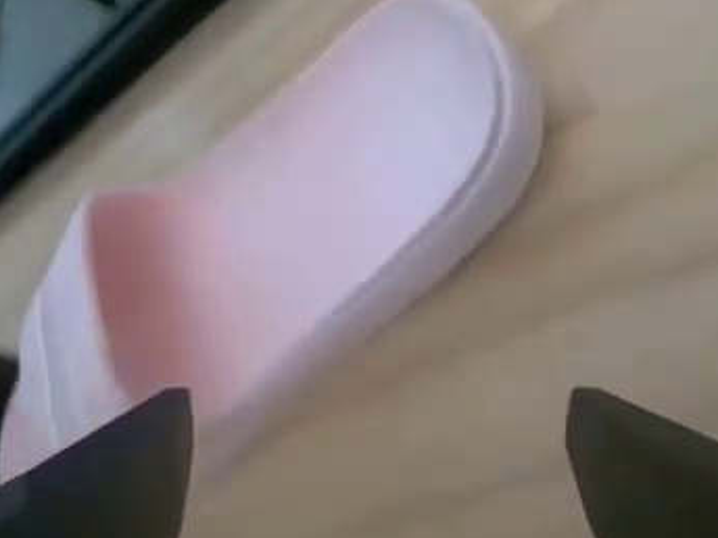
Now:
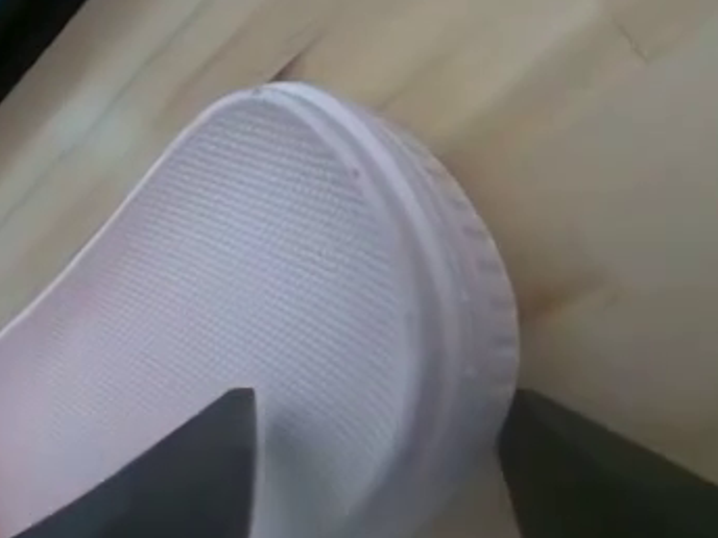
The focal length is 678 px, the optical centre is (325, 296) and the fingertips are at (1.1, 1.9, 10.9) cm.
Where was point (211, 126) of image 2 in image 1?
[386, 10]
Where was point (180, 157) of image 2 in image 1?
[362, 29]
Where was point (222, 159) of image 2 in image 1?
[389, 27]
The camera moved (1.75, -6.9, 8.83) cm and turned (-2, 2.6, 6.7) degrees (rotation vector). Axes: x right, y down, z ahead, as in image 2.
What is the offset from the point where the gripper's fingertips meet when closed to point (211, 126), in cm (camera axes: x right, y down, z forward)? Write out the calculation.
Match in image 1: (386, 10)
Lens distortion: small
Without the rotation = (386, 10) rotated by (2, -2.6, -6.7) degrees = (320, -21)
Disparity in y = -21 - 126 = -147 px
Pixels from centre = -21 - 296 = -317 px
Depth = (focal length * move down - pixels from centre * move ahead) / disparity = (678 * (-6.9) - (-317) * 8.83) / (-147) = (-4678.2 - (-2799.11)) / (-147) = -1879.09 / (-147) = 12.8 cm
Right of the camera = (x - centre x) * depth / focal length = (211 - 325) * 12.8 / 678 = -2.2 cm
Down from the camera = (y - centre y) * depth / focal length = (126 - 296) * 12.8 / 678 = -3.2 cm
Offset = (right, down, depth) - fingertips = (-2.2, -3.2, 12.8) - (1.1, 1.9, 10.9) = (-3.3, -5.1, 1.9) cm
Between the fingers? no
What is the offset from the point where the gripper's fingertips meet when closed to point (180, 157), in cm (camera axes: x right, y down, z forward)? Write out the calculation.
Match in image 1: (362, 29)
Lens distortion: small
Without the rotation = (362, 29) rotated by (2, -2.6, -6.7) degrees = (298, 1)
Disparity in y = 1 - 157 = -156 px
Pixels from centre = 1 - 296 = -295 px
Depth = (focal length * move down - pixels from centre * move ahead) / disparity = (678 * (-6.9) - (-295) * 8.83) / (-156) = (-4678.2 - (-2604.85)) / (-156) = -2073.35 / (-156) = 13.3 cm
Right of the camera = (x - centre x) * depth / focal length = (180 - 325) * 13.3 / 678 = -2.8 cm
Down from the camera = (y - centre y) * depth / focal length = (157 - 296) * 13.3 / 678 = -2.7 cm
Offset = (right, down, depth) - fingertips = (-2.8, -2.7, 13.3) - (1.1, 1.9, 10.9) = (-3.9, -4.6, 2.4) cm
Between the fingers? no
